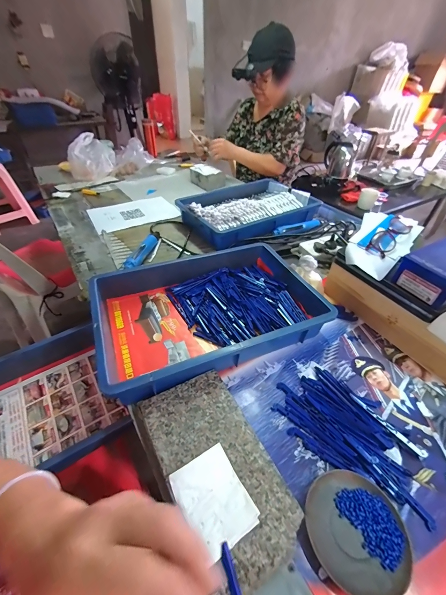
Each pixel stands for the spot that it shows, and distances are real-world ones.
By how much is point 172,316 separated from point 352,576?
463 millimetres

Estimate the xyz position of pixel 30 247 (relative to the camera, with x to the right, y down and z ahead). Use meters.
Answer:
(-0.878, -0.227, 1.172)

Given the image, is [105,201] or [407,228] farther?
[105,201]

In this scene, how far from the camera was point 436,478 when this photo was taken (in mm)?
360

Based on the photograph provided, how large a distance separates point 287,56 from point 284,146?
32.5 cm

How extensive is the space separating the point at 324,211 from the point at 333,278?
85.7cm

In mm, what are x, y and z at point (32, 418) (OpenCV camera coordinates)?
(-413, 263, 558)

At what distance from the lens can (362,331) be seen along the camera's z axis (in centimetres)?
56.0

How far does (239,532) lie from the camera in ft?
0.940

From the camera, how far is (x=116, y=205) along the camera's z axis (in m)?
1.013

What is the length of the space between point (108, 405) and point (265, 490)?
0.406m

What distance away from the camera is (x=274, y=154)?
3.780ft

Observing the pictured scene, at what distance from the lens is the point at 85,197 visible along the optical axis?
1.054 metres

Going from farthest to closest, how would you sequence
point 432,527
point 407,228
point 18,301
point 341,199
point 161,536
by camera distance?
point 341,199 > point 18,301 > point 407,228 > point 432,527 > point 161,536

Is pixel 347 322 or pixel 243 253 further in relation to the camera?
pixel 243 253

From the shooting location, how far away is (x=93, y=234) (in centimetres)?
83.7

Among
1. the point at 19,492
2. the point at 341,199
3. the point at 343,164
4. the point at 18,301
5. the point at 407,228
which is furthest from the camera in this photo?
the point at 343,164

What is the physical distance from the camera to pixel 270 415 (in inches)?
16.41

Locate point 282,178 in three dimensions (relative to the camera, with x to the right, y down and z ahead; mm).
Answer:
(300, -597, 1292)

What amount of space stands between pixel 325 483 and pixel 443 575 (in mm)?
142

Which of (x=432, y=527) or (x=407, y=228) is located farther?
(x=407, y=228)

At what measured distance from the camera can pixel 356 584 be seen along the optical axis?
0.892ft

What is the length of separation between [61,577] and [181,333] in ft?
1.296
